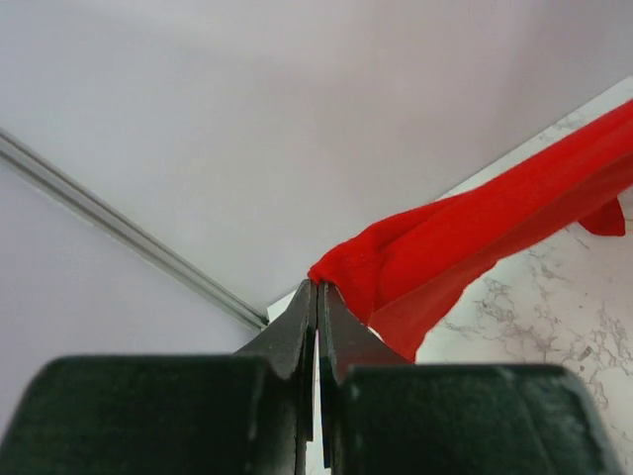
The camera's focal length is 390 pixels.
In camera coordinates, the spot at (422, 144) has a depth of 74 cm.
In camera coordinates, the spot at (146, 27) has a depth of 50 cm.
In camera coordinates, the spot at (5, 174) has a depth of 52 cm.
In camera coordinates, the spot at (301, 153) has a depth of 68 cm.
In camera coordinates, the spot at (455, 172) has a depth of 80 cm.
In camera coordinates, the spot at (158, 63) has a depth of 53 cm.
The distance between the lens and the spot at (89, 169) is 59 cm.
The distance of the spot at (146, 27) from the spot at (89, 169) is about 23 cm.
